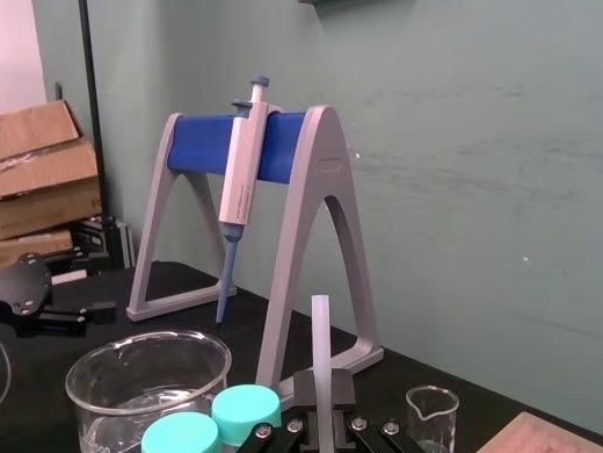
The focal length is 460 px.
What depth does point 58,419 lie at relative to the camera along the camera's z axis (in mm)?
408

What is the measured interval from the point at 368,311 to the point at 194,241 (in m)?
1.013

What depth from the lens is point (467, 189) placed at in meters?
0.705

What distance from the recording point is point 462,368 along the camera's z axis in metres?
0.767

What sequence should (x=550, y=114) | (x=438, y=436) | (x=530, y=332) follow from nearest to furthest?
(x=438, y=436), (x=550, y=114), (x=530, y=332)

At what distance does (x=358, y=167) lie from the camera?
860 mm

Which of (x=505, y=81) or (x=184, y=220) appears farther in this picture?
(x=184, y=220)

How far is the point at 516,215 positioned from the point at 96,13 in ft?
5.427

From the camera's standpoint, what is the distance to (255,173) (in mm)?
442

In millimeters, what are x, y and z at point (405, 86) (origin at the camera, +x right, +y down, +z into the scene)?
(172, -233, 757)

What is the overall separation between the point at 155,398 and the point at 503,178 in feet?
1.850

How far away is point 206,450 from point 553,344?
60.8 cm

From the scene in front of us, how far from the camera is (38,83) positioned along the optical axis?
236.8 centimetres

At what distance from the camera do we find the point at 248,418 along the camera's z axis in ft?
0.694

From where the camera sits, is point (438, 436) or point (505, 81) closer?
point (438, 436)

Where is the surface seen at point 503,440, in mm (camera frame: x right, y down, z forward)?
(131, 139, 297)

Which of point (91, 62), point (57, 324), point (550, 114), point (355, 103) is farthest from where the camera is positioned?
point (91, 62)

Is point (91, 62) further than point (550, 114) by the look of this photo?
Yes

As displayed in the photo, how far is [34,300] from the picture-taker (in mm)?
372

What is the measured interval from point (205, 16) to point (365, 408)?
1052mm

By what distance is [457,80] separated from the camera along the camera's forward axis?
689mm

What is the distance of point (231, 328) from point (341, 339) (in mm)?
142

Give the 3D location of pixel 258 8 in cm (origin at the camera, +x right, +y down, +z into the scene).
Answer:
(-9.6, -47.9, 99.4)
